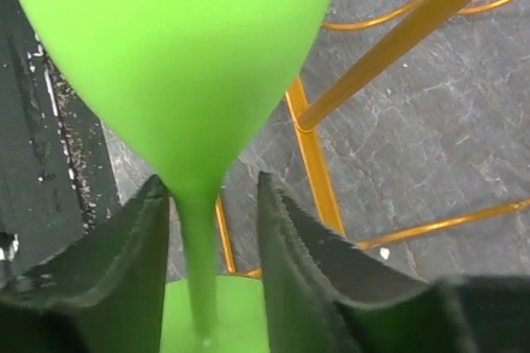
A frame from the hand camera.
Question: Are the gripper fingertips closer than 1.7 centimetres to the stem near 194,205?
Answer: no

